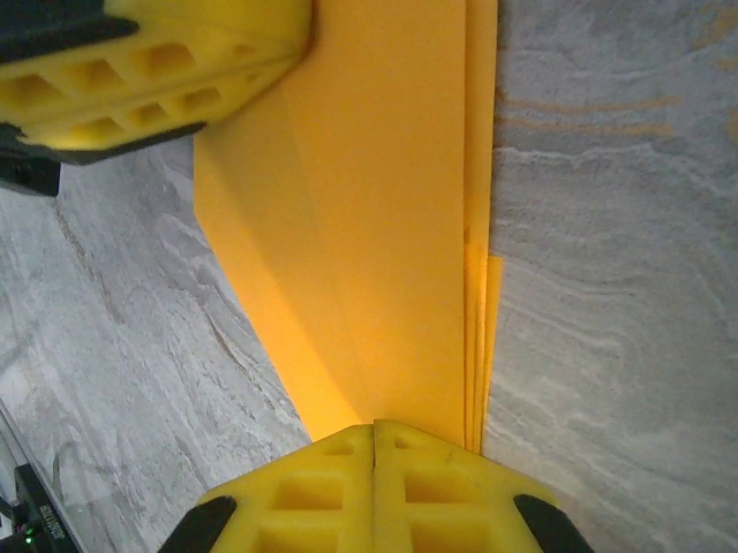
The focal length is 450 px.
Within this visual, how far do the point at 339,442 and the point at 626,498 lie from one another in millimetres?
46

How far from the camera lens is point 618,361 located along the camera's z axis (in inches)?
2.51

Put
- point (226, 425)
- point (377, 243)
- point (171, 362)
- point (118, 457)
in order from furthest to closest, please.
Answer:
point (118, 457) > point (171, 362) > point (226, 425) > point (377, 243)

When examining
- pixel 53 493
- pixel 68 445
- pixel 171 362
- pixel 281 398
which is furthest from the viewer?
pixel 53 493

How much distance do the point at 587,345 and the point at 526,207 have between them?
23mm

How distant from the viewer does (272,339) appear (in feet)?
0.39

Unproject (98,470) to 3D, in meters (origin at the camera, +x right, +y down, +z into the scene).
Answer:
(-0.150, 0.107, 0.245)

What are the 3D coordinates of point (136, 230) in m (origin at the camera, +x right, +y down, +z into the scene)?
(-0.092, -0.018, 0.176)

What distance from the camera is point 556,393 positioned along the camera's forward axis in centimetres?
7.0

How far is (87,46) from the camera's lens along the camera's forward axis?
0.07 metres

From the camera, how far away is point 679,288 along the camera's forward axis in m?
0.06

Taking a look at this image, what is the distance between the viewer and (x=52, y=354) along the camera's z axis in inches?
11.41

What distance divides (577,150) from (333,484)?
2.47 inches

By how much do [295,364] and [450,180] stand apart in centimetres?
6.2

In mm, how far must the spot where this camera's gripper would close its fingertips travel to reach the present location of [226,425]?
69

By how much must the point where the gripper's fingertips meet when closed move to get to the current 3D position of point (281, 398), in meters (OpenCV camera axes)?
(-0.025, -0.003, 0.027)

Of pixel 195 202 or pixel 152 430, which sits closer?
pixel 195 202

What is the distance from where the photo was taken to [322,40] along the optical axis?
0.300 feet

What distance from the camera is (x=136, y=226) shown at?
17.6 cm

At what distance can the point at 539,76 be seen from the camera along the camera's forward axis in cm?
6.7

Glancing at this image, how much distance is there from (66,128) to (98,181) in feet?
0.40

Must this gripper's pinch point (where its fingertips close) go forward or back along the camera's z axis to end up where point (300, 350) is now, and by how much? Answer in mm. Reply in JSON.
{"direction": "forward", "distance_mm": 17}

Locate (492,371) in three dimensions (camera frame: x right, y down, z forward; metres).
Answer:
(0.021, 0.016, 0.078)

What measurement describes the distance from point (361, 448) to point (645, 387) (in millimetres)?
46

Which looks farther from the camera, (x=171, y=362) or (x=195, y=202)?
(x=171, y=362)

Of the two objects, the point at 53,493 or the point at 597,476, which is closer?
the point at 597,476

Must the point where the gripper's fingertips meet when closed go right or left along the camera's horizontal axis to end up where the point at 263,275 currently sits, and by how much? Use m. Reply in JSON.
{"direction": "left", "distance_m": 0.029}
